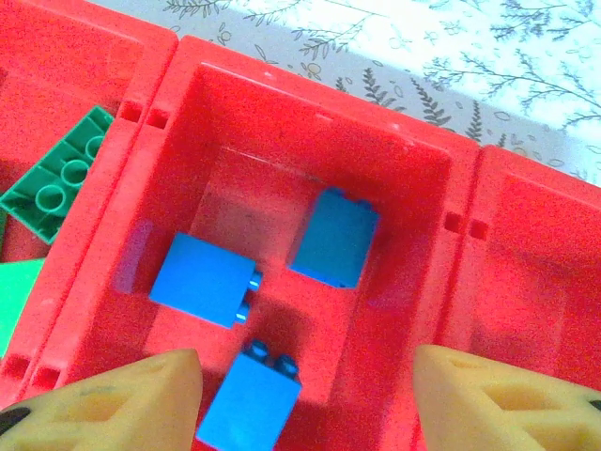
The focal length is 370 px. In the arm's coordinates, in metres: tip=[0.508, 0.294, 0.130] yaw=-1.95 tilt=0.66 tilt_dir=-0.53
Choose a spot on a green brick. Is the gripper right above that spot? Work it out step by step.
Green brick: pixel (40, 199)
Where the gripper would land: (283, 334)
Gap right in the image ≈ -0.114 m
Gap up in the image ≈ 0.064 m
Image right, in the arm's axes = (cos(yaw), sin(yaw)) = (cos(-1.95), sin(-1.95)) = (-0.370, -0.929)
Image up, in the arm's axes = (-sin(yaw), cos(yaw)) = (0.929, -0.370)
Move = gap right · image right + gap up · image up = -0.114 · (-0.370, -0.929) + 0.064 · (0.929, -0.370) = (0.102, 0.082) m
New position = tip + move = (0.508, 0.294) + (0.102, 0.082) = (0.610, 0.376) m
Length of the move = √(0.102² + 0.082²) = 0.131 m
Lined up (within 0.02 m)? 0.131 ≥ 0.02, so no
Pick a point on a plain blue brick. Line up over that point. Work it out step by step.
Plain blue brick: pixel (331, 256)
Where the gripper would land: (283, 334)
Gap right in the image ≈ 0.021 m
Gap up in the image ≈ 0.037 m
Image right, in the arm's axes = (cos(yaw), sin(yaw)) = (cos(-1.95), sin(-1.95)) = (-0.370, -0.929)
Image up, in the arm's axes = (-sin(yaw), cos(yaw)) = (0.929, -0.370)
Move = gap right · image right + gap up · image up = 0.021 · (-0.370, -0.929) + 0.037 · (0.929, -0.370) = (0.027, -0.033) m
New position = tip + move = (0.508, 0.294) + (0.027, -0.033) = (0.535, 0.261) m
Length of the move = √(0.027² + (-0.033)²) = 0.043 m
Lined up before moving (within 0.02 m)? 0.043 ≥ 0.02, so no
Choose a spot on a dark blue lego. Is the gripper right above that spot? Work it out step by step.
Dark blue lego: pixel (203, 281)
Where the gripper would land: (283, 334)
Gap right in the image ≈ -0.037 m
Gap up in the image ≈ 0.026 m
Image right, in the arm's axes = (cos(yaw), sin(yaw)) = (cos(-1.95), sin(-1.95)) = (-0.370, -0.929)
Image up, in the arm's axes = (-sin(yaw), cos(yaw)) = (0.929, -0.370)
Move = gap right · image right + gap up · image up = -0.037 · (-0.370, -0.929) + 0.026 · (0.929, -0.370) = (0.038, 0.025) m
New position = tip + move = (0.508, 0.294) + (0.038, 0.025) = (0.546, 0.319) m
Length of the move = √(0.038² + 0.025²) = 0.045 m
Lined up (within 0.02 m)? 0.045 ≥ 0.02, so no
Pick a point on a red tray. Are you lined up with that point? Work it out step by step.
Red tray: pixel (242, 140)
Where the gripper would land: (283, 334)
Gap right in the image ≈ -0.021 m
Gap up in the image ≈ 0.097 m
Image right, in the arm's axes = (cos(yaw), sin(yaw)) = (cos(-1.95), sin(-1.95)) = (-0.370, -0.929)
Image up, in the arm's axes = (-sin(yaw), cos(yaw)) = (0.929, -0.370)
Move = gap right · image right + gap up · image up = -0.021 · (-0.370, -0.929) + 0.097 · (0.929, -0.370) = (0.098, -0.016) m
New position = tip + move = (0.508, 0.294) + (0.098, -0.016) = (0.606, 0.278) m
Length of the move = √(0.098² + (-0.016)²) = 0.099 m
Lined up (within 0.02 m)? 0.099 ≥ 0.02, so no
